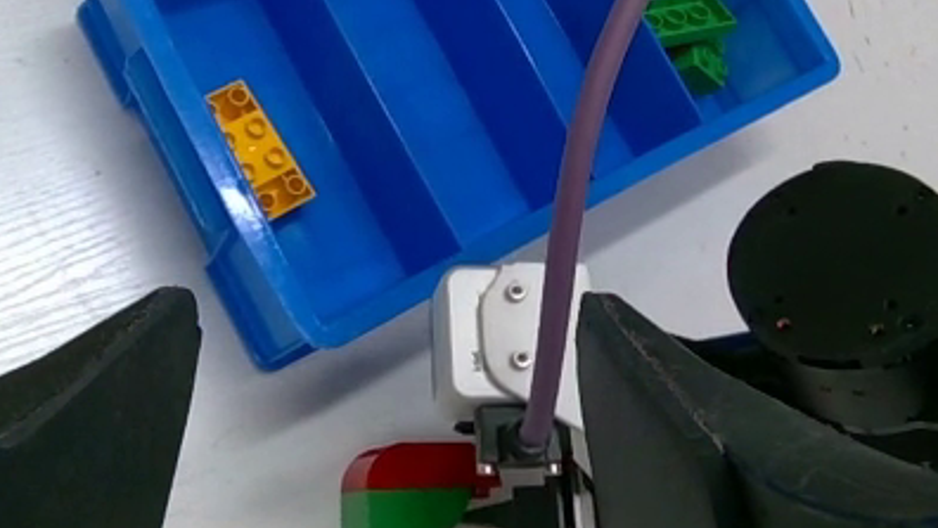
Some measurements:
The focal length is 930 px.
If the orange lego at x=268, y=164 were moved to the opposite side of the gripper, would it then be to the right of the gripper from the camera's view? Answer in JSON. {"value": "yes"}
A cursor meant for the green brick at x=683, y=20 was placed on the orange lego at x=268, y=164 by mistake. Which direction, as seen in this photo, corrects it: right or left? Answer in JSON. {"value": "right"}
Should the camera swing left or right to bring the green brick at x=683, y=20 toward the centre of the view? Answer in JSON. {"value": "right"}
